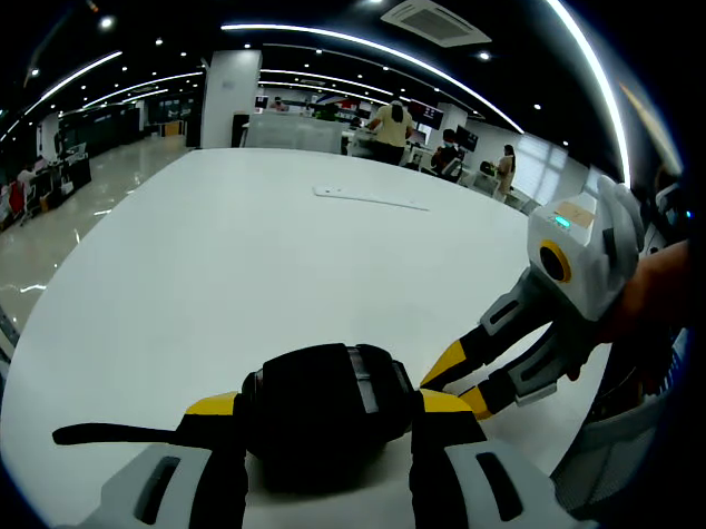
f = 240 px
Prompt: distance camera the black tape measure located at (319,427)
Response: roughly 7.2 centimeters

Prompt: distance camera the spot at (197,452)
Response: roughly 4.4 centimeters

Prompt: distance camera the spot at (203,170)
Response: roughly 50.9 centimeters

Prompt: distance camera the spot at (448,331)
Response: roughly 23.3 centimeters

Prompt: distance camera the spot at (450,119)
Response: roughly 570.3 centimeters

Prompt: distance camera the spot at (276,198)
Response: roughly 41.6 centimeters

